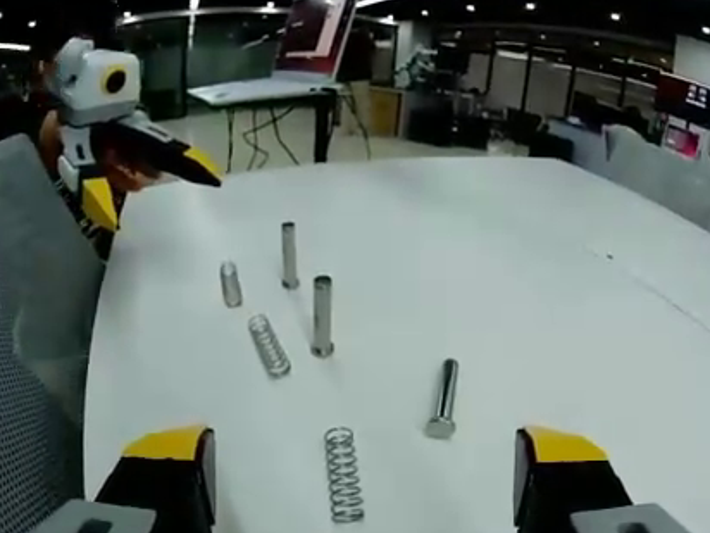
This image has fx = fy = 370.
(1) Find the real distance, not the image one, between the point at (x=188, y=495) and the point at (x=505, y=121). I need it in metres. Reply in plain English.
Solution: 5.264 metres or so.
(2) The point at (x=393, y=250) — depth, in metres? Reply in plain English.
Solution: That's 0.399 metres.
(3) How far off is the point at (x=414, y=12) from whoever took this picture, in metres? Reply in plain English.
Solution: The camera is 4.510 metres from the point at (x=414, y=12).
